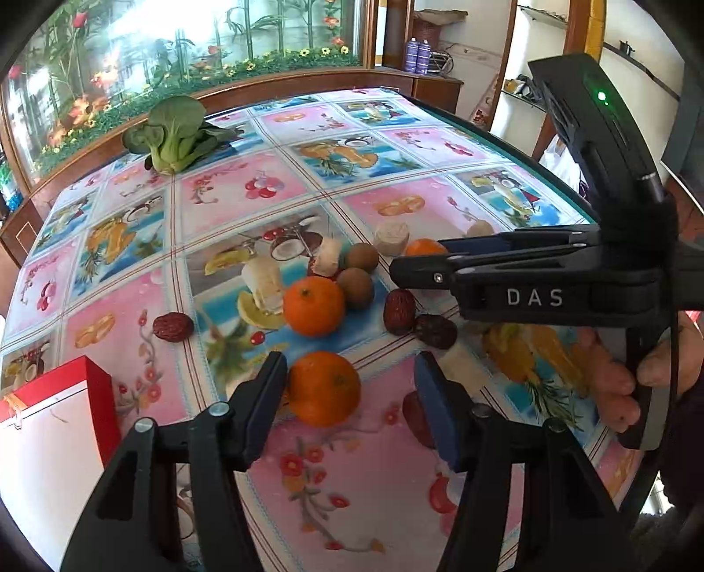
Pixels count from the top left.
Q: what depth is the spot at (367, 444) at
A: 0.118 meters
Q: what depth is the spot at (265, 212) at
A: 0.220 meters
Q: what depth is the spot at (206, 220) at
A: 0.215 meters
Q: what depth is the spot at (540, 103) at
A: 0.763 meters
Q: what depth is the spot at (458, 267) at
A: 0.112 meters
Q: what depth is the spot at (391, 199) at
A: 0.238 meters
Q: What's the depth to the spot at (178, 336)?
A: 0.140 meters
